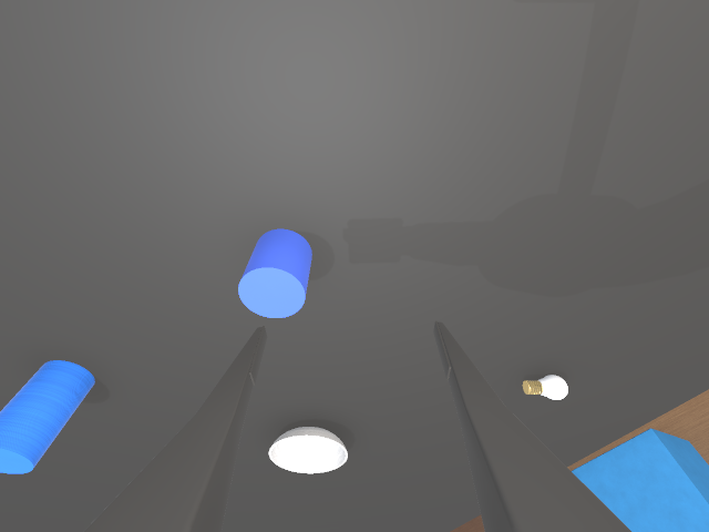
The bowl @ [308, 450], relative to the gripper: left side or right side?
Left!
The distance from the gripper fingertips to the cylinder @ [40, 413] is what in mm?
Around 320 mm, I'd say.
Is the pointing axis of your fingers within 30 mm of the cylinder @ [277, 274]? (Y/N)
N.
Measure the gap from the fingertips to the bulb. Use mm.
279 mm from the fingertips.
Tell me whether the spot at pixel [526, 366] sits left of the fingers. (Y/N)
N.
